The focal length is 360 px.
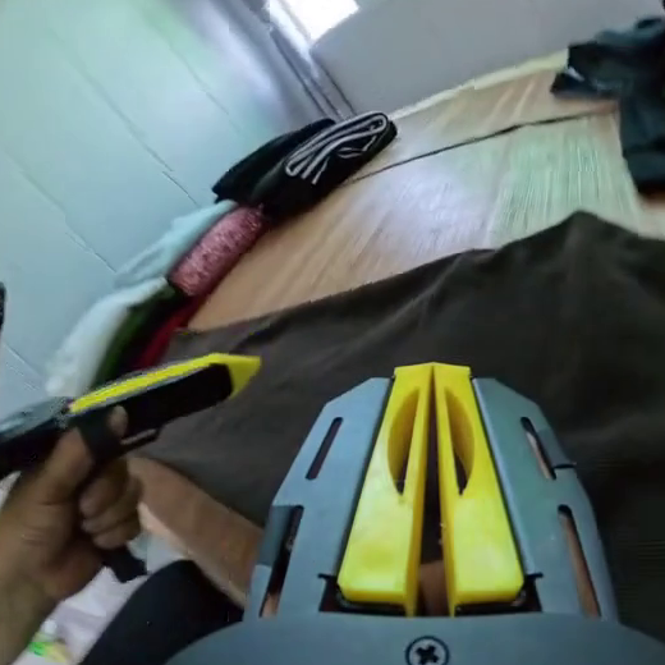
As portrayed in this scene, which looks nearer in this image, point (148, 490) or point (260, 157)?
point (148, 490)

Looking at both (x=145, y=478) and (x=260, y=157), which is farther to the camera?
(x=260, y=157)

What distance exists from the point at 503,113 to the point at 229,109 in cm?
219.8

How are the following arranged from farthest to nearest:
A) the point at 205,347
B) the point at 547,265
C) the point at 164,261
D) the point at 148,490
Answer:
the point at 164,261 > the point at 205,347 > the point at 148,490 > the point at 547,265

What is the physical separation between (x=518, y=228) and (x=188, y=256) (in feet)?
3.03

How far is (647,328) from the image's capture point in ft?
0.60

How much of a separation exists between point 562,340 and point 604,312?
0.04 metres

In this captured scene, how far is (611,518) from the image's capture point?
5.02 inches

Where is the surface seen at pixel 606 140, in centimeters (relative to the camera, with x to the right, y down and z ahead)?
(40.5, -33.5, 41.9)

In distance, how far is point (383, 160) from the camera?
3.127ft

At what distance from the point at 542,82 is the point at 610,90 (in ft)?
1.33

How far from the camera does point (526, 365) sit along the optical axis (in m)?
0.23

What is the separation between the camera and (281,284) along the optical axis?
2.309ft

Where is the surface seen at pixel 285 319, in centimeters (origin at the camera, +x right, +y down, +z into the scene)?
(-6.9, -2.0, 53.5)

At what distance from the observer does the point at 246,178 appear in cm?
113.2

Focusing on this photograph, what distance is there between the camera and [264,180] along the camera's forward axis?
1.02m

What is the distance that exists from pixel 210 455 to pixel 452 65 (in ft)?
8.61

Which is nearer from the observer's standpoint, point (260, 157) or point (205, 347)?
point (205, 347)

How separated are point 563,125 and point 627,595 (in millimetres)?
744

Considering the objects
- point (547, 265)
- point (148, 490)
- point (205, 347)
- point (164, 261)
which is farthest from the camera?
point (164, 261)

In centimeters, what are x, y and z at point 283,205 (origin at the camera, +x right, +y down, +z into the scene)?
(-15.5, -36.8, 104.1)

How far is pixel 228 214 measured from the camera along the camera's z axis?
3.782 feet

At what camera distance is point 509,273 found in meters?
0.31
